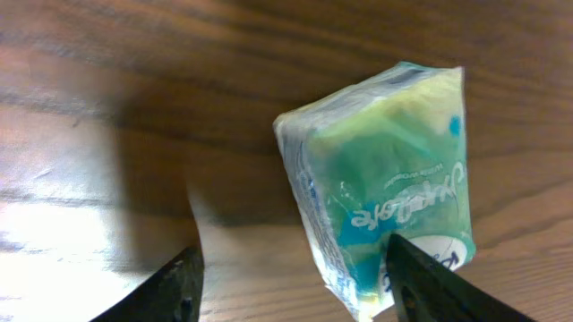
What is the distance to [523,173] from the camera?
14.6 cm

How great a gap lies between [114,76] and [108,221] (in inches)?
1.64

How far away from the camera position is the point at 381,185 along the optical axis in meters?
0.075

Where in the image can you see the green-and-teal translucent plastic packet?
[385, 180]

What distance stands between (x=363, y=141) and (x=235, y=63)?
0.044 m

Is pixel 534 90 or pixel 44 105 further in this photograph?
pixel 534 90

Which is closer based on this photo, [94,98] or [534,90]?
[94,98]

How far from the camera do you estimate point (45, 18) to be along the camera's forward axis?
68 mm

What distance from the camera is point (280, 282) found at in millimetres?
112

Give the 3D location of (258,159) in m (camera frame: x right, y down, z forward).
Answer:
(-0.008, 0.000, 0.096)

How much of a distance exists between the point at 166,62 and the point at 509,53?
0.443 feet

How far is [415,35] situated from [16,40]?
0.117 metres

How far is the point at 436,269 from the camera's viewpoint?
0.070 m

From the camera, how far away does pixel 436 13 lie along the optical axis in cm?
10.4

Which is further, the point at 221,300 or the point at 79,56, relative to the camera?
the point at 221,300

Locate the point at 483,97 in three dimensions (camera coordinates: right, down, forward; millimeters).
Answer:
(85, -27, 122)

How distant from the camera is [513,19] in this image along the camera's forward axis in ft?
0.384

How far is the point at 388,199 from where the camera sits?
7.7 cm
